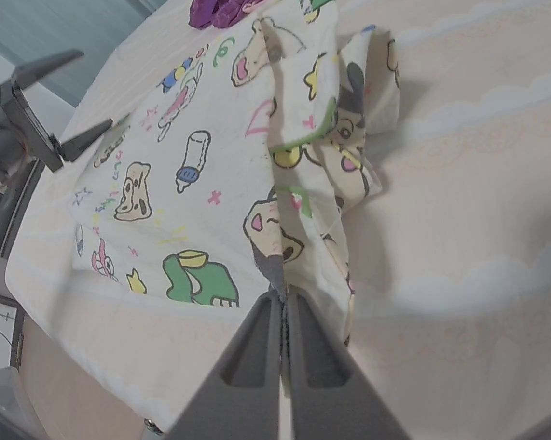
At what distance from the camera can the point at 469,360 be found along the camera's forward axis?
0.074m

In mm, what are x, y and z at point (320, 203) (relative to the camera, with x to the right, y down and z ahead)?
(17, -6, 94)

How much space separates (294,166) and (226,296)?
0.236ft

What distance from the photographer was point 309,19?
95mm

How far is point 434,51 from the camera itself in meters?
0.112

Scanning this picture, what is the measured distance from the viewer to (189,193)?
0.418 ft

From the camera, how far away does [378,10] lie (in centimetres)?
14.4

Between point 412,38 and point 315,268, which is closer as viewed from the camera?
point 315,268

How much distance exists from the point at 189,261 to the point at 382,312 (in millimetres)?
95

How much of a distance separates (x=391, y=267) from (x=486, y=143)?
71 mm

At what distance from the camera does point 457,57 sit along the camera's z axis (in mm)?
103

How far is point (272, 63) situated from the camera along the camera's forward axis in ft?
0.365

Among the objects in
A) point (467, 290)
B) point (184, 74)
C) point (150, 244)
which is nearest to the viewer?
point (467, 290)

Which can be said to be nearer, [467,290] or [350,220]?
[467,290]

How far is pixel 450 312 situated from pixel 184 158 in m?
0.145

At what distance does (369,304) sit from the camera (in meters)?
0.101

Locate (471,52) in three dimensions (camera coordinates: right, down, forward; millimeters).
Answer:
(116, -90, 99)

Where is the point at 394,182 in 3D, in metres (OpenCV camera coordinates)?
(0.056, -0.016, 0.109)

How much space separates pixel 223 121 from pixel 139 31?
1.298 meters

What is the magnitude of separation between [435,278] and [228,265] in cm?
8.7

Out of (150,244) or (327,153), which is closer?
(327,153)

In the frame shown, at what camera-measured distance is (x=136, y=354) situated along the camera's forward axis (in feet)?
0.540

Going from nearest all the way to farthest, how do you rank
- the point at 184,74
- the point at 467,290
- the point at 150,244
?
the point at 467,290
the point at 150,244
the point at 184,74
